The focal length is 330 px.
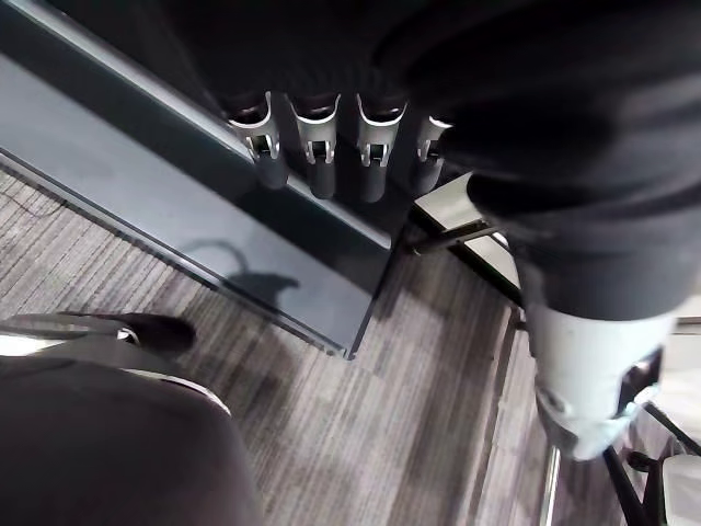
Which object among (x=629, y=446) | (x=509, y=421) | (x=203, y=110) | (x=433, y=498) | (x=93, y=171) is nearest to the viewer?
(x=93, y=171)

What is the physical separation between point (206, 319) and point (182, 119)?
29.3 cm

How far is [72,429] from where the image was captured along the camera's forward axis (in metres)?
0.085

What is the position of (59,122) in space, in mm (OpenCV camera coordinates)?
(-346, -173, 374)

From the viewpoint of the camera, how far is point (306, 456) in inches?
22.62

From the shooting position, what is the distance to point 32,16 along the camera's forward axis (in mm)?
369

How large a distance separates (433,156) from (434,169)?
2.0 cm

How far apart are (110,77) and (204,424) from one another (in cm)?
48.0

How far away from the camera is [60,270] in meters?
0.454

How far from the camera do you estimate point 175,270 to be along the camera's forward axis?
0.525m

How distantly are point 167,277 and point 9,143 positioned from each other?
9.27 inches

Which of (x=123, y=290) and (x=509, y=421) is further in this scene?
(x=509, y=421)

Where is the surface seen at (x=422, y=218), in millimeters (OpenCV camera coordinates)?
(136, -125, 751)

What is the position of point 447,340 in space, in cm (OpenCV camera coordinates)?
(19.7, 15.4, 77.1)

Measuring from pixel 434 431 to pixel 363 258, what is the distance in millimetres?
431

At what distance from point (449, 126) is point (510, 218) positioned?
22mm

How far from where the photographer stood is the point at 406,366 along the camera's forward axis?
0.707 metres

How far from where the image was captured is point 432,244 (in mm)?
703

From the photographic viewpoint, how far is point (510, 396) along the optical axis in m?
0.838

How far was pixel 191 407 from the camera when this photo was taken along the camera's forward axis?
0.412 ft

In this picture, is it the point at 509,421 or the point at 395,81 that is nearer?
the point at 395,81

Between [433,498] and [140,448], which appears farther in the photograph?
[433,498]

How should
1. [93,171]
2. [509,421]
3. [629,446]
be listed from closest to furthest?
[93,171]
[509,421]
[629,446]
